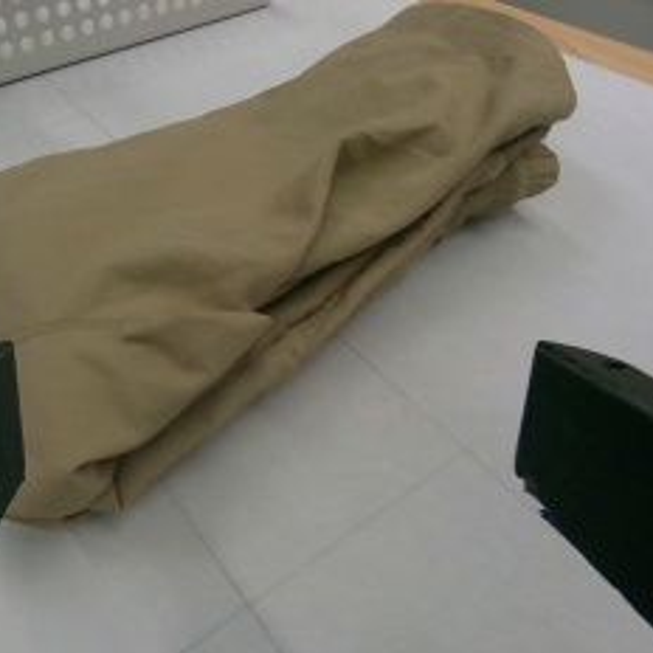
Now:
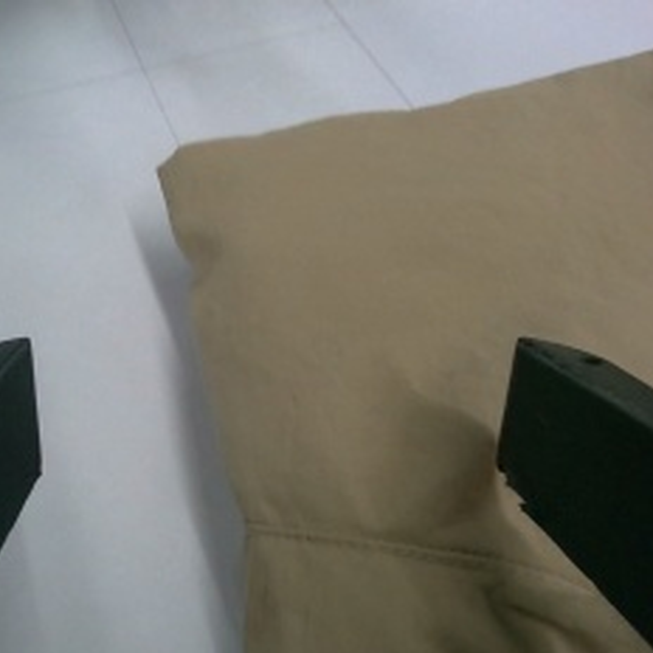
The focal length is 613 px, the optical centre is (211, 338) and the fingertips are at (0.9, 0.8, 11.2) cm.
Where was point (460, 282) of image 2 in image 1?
[120, 222]
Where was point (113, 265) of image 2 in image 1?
out of view
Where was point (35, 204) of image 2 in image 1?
out of view
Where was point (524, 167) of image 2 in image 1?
[170, 162]
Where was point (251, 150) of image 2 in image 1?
out of view
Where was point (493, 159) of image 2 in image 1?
[151, 161]
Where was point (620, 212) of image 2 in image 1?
[227, 176]
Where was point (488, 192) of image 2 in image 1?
[144, 177]
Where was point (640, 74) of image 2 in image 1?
[251, 106]
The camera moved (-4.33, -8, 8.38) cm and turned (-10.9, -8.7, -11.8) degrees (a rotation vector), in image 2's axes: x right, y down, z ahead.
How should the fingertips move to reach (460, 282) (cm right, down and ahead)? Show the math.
In image 1: (120, 222)
Lens distortion: small
With the camera's turn undone = (120, 222) rotated by (10.9, 8.7, 11.8) degrees = (250, 90)
Shift in x = 250 - 460 = -210 px
Pixels from centre = 250 - 211 = 39 px
Depth = (focal length * move right - pixels from centre * move ahead) / shift = (613 * (-4.33) - 39 * 8.38) / (-210) = (-2654.29 - 326.82) / (-210) = -2981.11 / (-210) = 14.2 cm
Right of the camera = (x - centre x) * depth / focal length = (460 - 211) * 14.2 / 613 = 5.8 cm
Down from the camera = (y - centre y) * depth / focal length = (282 - 338) * 14.2 / 613 = -1.3 cm
From the fingertips = (right, down, depth) - fingertips = (5.8, -1.3, 14.2) - (0.9, 0.8, 11.2) = (4.9, -2.1, 3.0) cm
Is that point where the fingertips would close? no
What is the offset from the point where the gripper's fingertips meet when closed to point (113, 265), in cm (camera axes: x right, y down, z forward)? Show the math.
In image 1: out of view, so can't triangulate
Estimated depth ~ 20.4 cm
Right of the camera = (x - centre x) * depth / focal length = (113 - 211) * 20.4 / 613 = -3.3 cm
Down from the camera = (y - centre y) * depth / focal length = (265 - 338) * 20.4 / 613 = -2.4 cm
From the fingertips = (right, down, depth) - fingertips = (-3.3, -2.4, 20.4) - (0.9, 0.8, 11.2) = (-4.2, -3.2, 9.2) cm
Is that point where the fingertips would close? no
